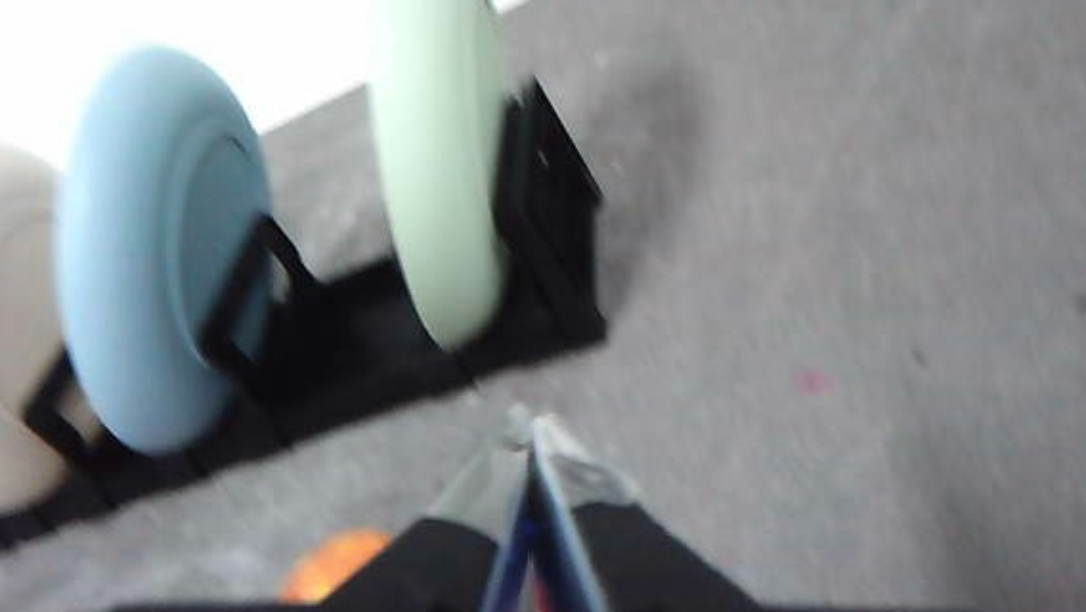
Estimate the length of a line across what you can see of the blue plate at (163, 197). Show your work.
True size ≈ 18.0 cm
Edges: (116, 435), (194, 60)
Size in the image = sqrt((194 - 116)^2 + (435 - 60)^2) = 383 px
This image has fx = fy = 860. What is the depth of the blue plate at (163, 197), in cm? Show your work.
Distance from the camera = focal length * true size / size in the image = 860 * 18.0 / 383 = 40.4 cm
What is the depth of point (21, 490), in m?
0.460
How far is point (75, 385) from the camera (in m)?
0.486
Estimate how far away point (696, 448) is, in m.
0.320
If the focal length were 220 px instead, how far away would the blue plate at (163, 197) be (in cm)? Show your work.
Distance from the camera = focal length * true size / size in the image = 220 * 18.0 / 383 = 10.3 cm
